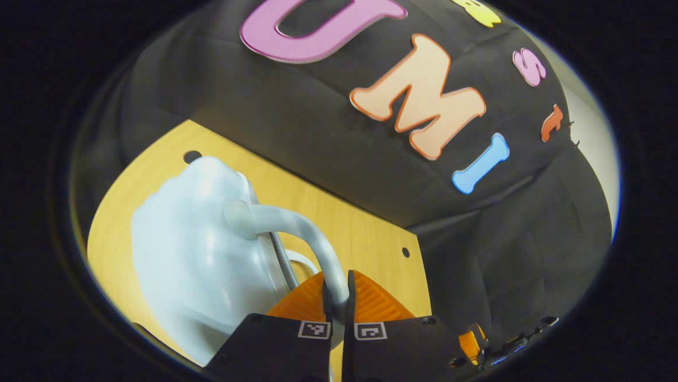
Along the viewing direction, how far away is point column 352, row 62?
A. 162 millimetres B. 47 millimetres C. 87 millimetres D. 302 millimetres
D
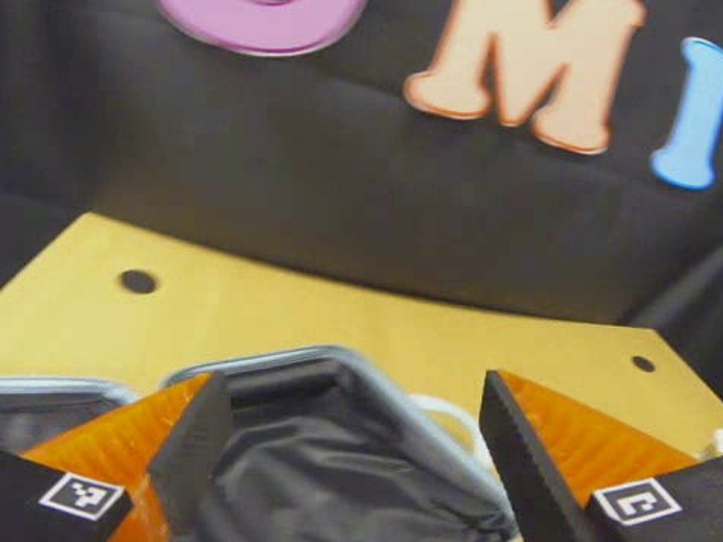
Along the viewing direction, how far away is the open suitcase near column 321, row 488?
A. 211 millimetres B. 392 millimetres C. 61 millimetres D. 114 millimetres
B
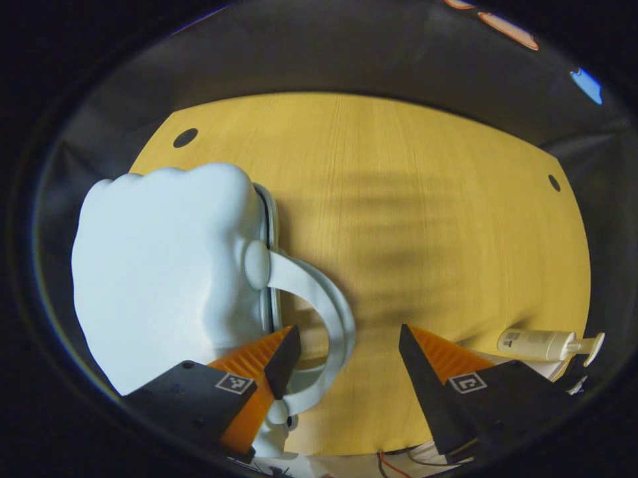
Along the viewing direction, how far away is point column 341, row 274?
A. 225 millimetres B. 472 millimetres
A
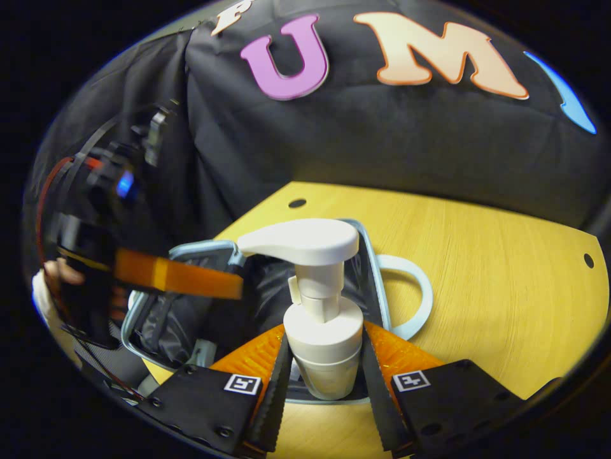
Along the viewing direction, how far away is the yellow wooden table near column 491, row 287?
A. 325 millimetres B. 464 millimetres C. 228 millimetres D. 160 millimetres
C
